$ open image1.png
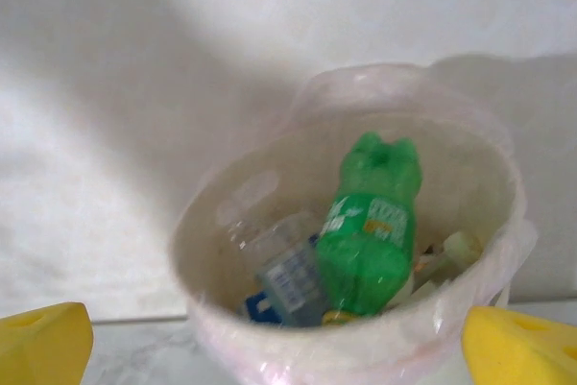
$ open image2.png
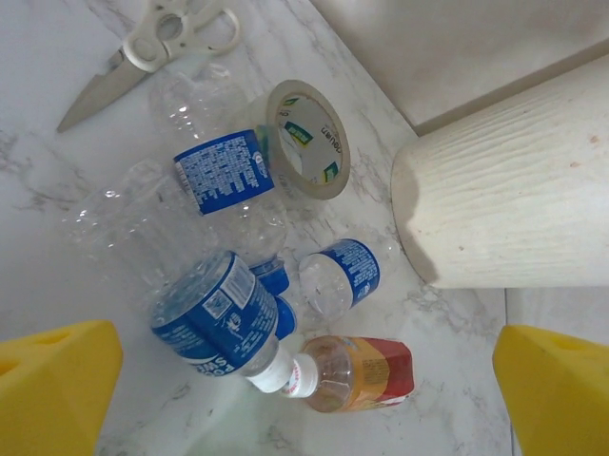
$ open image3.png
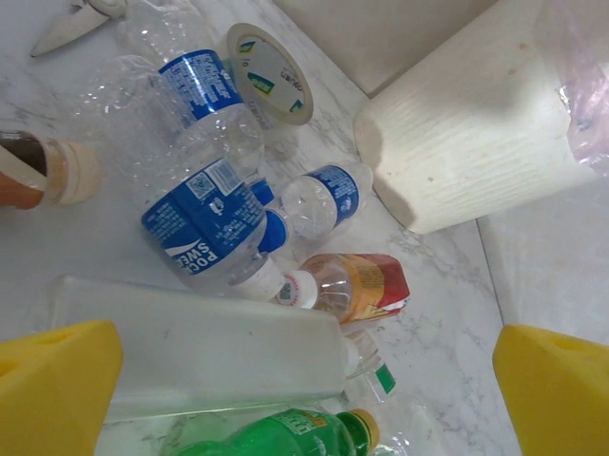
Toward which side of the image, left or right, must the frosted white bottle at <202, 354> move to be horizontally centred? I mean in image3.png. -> Right
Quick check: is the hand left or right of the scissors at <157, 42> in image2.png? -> Right
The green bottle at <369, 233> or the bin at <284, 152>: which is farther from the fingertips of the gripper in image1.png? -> The bin
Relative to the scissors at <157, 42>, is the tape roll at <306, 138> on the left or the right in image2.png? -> Right
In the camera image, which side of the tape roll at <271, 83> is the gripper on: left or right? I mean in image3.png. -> Right
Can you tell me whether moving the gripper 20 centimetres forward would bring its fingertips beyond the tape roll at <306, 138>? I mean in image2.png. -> No
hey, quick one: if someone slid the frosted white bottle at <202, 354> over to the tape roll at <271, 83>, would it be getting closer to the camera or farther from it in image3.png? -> Farther
